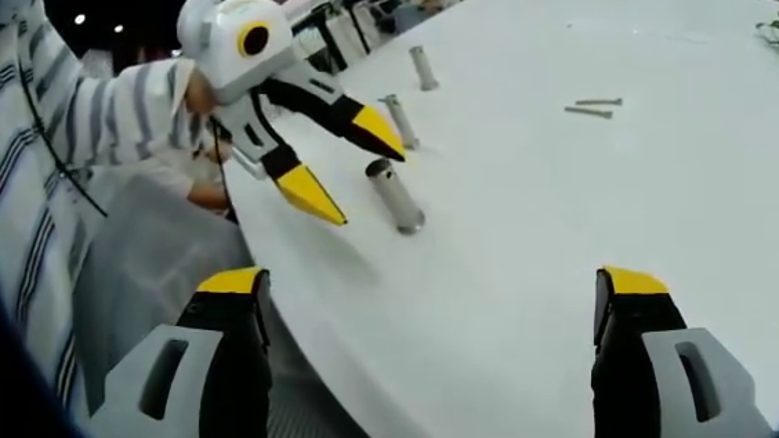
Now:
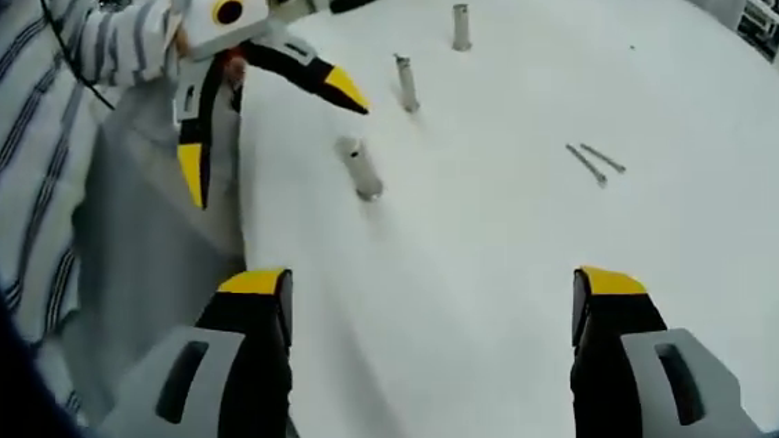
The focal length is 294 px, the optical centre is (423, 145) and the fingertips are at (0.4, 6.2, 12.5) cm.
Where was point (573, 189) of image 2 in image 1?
[584, 137]
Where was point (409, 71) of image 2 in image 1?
[401, 103]
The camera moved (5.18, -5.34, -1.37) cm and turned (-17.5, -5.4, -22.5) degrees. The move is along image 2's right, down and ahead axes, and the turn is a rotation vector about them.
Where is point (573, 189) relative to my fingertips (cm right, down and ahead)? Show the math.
Match in image 1: (584, 137)
Lens distortion: significant, but it mostly cancels in the depth
With the camera's turn undone = (584, 137) rotated by (17.5, 5.4, 22.5) degrees = (634, 118)
Disparity in y = 118 − 189 = -71 px
Pixels from centre = 118 − 145 = -27 px
Depth = (focal length × move down − pixels from centre × move ahead) ÷ disparity = (294 × (-5.34) − (-27) × (-1.37)) ÷ (-71) = (-1569.96 − 36.99) ÷ (-71) = -1606.95 ÷ (-71) = 22.6 cm
Right of the camera ≈ 12.7 cm
Down from the camera ≈ 3.8 cm
Offset = (right, down, depth) − fingertips = (12.7, 3.8, 22.6) − (0.4, 6.2, 12.5) = (12.3, -2.4, 10.1) cm
Between the fingers? no
